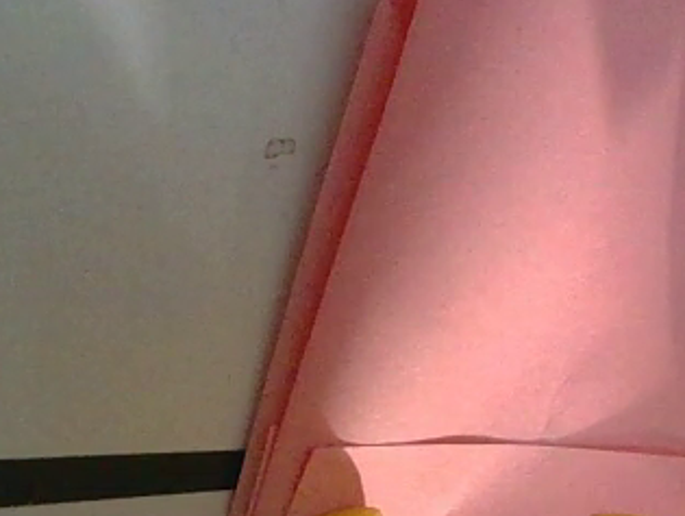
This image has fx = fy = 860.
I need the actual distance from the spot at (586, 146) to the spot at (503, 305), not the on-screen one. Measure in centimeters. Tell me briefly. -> Close to 2.4 cm.
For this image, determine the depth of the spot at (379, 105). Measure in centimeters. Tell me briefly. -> That's 8.9 cm.
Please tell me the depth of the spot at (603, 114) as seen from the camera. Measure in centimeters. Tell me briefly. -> Maybe 10.8 cm.
